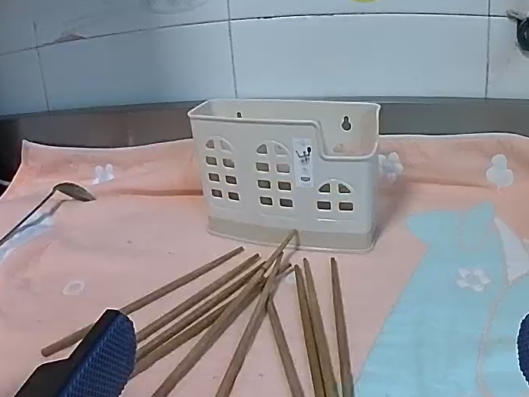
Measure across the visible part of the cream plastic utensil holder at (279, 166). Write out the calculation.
True span ≈ 19.0 cm
Opposite edges: (200, 172), (378, 177)
Apparent span = √((378 − 200)² + (177 − 172)²) = 178 px
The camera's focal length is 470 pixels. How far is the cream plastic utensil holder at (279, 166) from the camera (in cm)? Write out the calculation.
Depth = focal length × true span / apparent span = 470 × 19.0 / 178 = 50.2 cm
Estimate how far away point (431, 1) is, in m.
0.54
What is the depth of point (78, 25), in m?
0.60
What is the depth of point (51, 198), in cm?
58.7
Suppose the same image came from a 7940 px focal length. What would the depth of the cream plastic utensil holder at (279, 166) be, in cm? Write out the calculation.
Depth = focal length × true span / apparent span = 7940 × 19.0 / 178 = 847.5 cm
